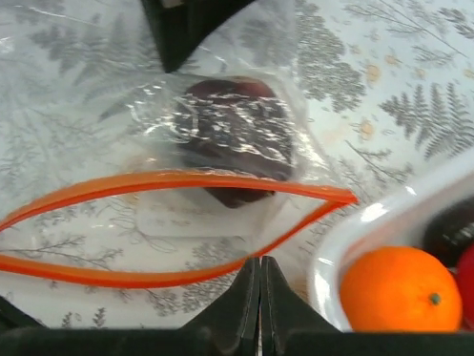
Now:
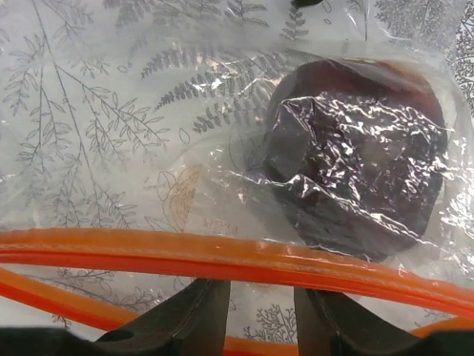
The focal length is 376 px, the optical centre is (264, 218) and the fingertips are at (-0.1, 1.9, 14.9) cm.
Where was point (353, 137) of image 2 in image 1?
[220, 110]
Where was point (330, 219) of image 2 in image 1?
[218, 161]
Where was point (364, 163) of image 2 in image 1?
[230, 123]
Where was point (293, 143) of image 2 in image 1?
[185, 119]
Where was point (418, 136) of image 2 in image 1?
[256, 104]
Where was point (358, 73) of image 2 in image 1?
[219, 80]
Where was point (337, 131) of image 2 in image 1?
[209, 108]
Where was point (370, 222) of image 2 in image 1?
[241, 155]
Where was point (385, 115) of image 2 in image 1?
[236, 97]
